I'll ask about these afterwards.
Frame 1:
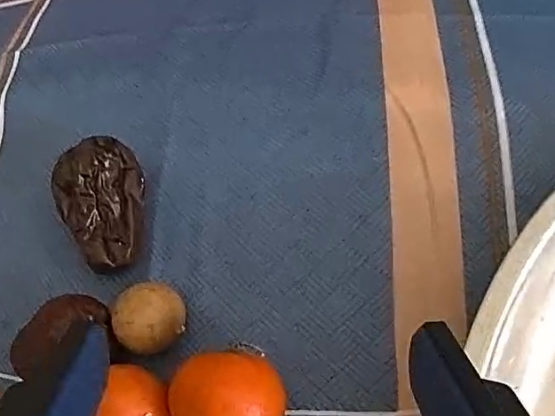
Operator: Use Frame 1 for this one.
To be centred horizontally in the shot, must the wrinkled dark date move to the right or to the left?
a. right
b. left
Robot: a. right
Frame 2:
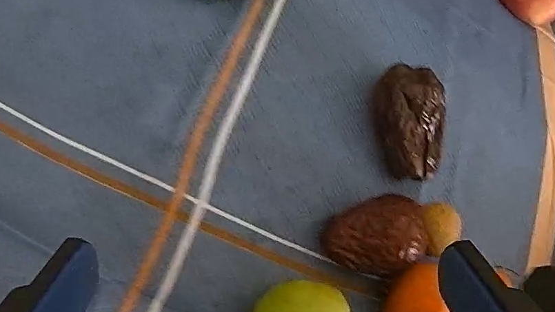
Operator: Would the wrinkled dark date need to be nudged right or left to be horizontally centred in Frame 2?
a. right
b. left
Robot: b. left
